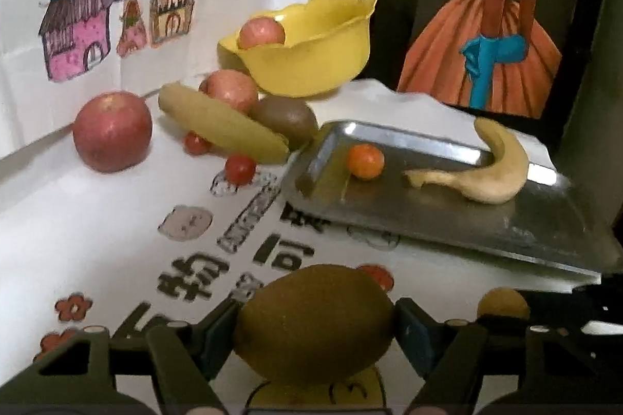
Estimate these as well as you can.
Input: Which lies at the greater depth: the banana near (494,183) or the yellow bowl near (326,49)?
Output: the yellow bowl
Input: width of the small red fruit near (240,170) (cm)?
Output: about 2.4 cm
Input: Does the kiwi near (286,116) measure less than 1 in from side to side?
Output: no
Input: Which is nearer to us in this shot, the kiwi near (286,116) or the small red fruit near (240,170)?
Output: the small red fruit
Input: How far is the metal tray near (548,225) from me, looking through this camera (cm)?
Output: about 30.6 cm
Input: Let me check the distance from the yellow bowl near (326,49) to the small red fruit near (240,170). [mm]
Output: about 216 mm
